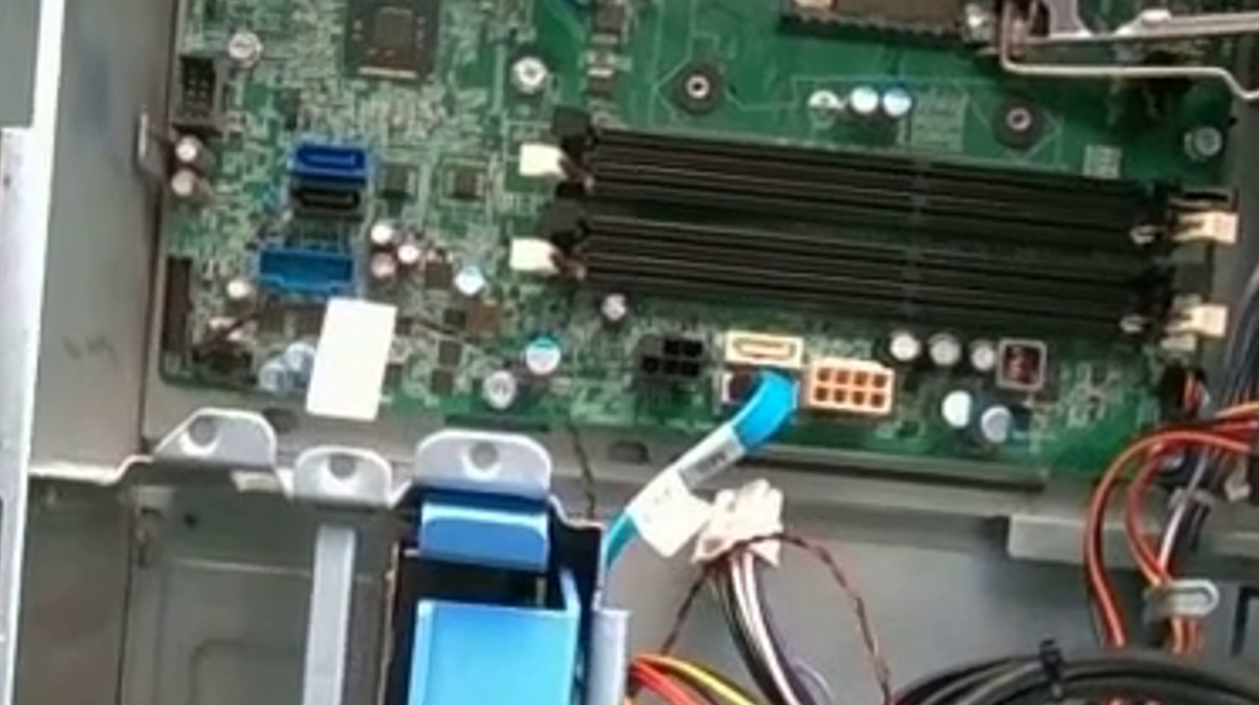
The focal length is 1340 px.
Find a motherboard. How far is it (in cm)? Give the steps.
Pixel: (599, 59)
Edges: (182, 16), (1230, 115)
Apparent size = √((1230 − 182)² + (115 − 16)²) = 1053 px
Actual size ≈ 24.2 cm
Depth = focal length × actual size ÷ apparent size = 1340 × 24.2 ÷ 1053 = 30.8 cm
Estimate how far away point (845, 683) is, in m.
0.327
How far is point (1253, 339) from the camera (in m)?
0.300
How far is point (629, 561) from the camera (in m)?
0.318
